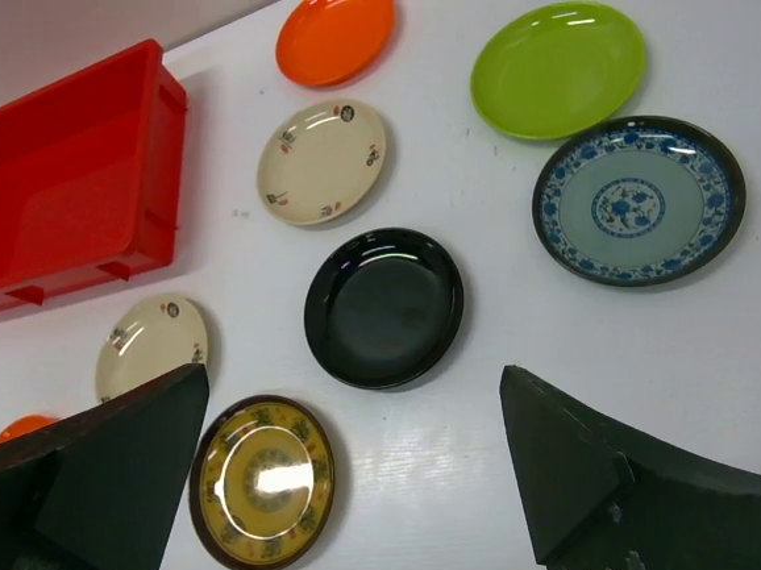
Q: Select left or right: which side of the hand is the blue-grey patterned plate at (639,203) on in the photo?
A) left
B) right
A: B) right
Q: To open up space between the gripper and the black plate at (387,296), which way should the gripper move sideways?
A) left
B) right
A: A) left
Q: Picture-wise, does getting the blue-grey patterned plate at (639,203) to the black plate at (387,296) require moving it down or up?
A) up
B) down
A: B) down
Q: Can you tell me whether moving the gripper 130 mm forward would bring its fingertips beyond the blue-grey patterned plate at (639,203)?
A) No
B) Yes
A: A) No
Q: If the gripper moves 400 mm forward, will its fingertips overshoot the black plate at (387,296)?
A) No
B) Yes
A: B) Yes
